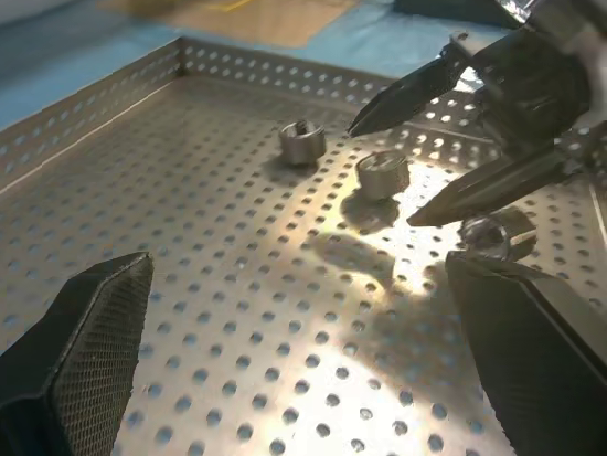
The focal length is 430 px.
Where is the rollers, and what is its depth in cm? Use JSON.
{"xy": [382, 171], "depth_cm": 28.7}
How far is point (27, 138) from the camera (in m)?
0.298
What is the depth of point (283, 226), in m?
0.274
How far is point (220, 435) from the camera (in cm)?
17.2
